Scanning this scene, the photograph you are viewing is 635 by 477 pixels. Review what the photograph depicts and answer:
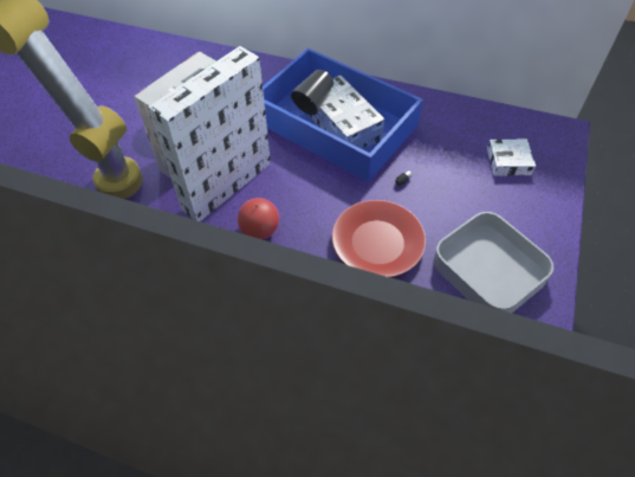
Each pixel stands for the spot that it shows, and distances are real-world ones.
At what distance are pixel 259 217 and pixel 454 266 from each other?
0.362m

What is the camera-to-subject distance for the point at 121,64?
1.365m

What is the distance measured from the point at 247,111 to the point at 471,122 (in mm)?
517

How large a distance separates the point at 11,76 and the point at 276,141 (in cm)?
69.9

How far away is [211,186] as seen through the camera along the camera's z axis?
105.7cm

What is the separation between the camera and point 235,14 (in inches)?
60.54

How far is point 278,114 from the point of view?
3.850 feet

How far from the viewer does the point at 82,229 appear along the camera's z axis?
457mm

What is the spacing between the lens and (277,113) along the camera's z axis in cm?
117.3

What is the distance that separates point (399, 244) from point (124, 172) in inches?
21.73

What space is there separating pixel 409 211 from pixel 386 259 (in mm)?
110

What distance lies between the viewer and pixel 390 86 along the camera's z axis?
119.9 cm

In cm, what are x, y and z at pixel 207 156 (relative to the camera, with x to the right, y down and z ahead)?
(-19.6, -14.5, 99.7)

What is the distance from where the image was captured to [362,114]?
1166 mm

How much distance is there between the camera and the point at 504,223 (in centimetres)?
104.8

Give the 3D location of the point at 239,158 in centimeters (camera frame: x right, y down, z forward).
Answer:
(-15.0, -15.4, 107.6)

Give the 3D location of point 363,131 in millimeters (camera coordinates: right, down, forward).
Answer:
(94, -218, 1151)
